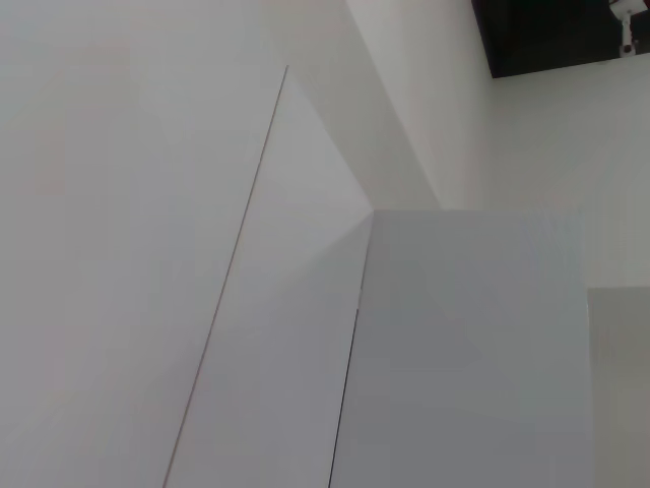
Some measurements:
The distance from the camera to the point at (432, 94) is 1.81 m.
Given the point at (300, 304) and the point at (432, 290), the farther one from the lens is the point at (432, 290).
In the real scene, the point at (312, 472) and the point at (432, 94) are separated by 1.22 m, point to point.
